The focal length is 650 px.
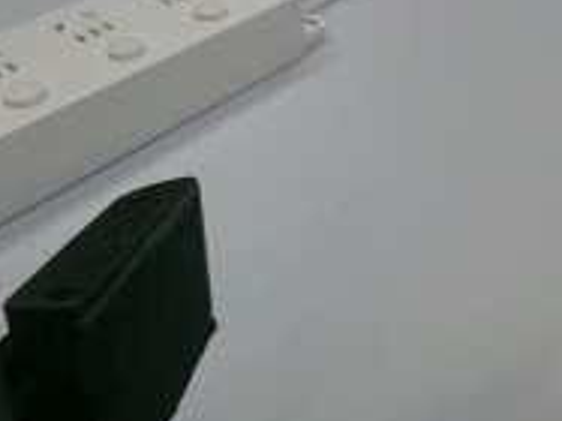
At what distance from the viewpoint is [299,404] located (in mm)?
181

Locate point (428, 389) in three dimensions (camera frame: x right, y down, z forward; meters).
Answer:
(0.042, 0.051, 0.179)

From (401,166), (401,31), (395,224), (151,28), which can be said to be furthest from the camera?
(401,31)

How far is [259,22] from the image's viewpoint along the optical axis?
289 millimetres

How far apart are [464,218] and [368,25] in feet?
0.49

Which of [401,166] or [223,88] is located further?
[223,88]

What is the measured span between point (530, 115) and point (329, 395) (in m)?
0.16

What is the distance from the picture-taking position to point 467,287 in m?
0.20

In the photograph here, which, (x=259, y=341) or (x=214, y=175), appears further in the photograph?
(x=214, y=175)

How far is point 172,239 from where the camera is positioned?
9.7cm

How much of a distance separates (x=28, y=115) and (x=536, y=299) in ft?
0.59

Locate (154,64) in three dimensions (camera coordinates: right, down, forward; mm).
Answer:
(-46, -54, 260)

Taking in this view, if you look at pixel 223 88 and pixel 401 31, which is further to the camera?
pixel 401 31

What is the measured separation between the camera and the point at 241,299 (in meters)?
0.21

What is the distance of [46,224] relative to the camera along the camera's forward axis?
0.25 m

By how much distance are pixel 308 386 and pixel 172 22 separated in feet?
0.55

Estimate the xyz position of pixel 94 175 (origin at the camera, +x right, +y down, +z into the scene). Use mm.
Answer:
(-69, -13, 264)

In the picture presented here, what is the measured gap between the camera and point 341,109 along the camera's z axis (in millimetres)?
287

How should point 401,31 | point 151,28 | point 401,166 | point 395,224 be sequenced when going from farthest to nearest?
point 401,31
point 151,28
point 401,166
point 395,224

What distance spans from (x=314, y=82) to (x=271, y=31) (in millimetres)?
29

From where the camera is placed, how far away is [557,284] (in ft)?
0.66

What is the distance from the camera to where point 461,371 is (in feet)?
0.60

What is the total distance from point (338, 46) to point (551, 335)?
0.630 feet
